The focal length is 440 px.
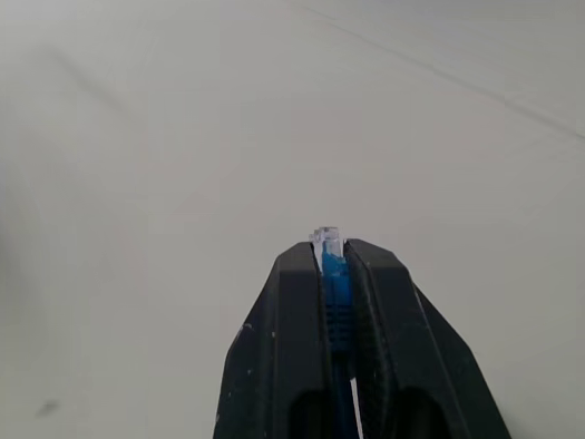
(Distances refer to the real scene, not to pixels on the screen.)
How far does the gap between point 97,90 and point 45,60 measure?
8.8 centimetres

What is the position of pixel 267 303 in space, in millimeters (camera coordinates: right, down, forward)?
(-4, 14, 73)

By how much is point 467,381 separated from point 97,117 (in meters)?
0.27

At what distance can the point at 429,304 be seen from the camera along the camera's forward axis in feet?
0.24

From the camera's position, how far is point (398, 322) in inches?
2.62

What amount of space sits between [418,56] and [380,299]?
22.4 centimetres

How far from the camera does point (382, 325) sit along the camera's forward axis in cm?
6.6

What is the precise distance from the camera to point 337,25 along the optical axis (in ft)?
0.97

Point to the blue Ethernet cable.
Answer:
[334, 283]

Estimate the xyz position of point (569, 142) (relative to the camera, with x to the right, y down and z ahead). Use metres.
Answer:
(0.124, -0.035, 0.195)

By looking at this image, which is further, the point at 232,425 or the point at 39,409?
the point at 39,409

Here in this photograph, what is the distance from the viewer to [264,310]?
7.2 centimetres

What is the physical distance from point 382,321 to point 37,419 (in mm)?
138

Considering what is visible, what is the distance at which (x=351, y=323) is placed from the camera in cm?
8.0

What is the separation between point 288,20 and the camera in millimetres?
313

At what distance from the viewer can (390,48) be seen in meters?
0.27

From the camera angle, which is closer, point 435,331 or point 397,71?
point 435,331
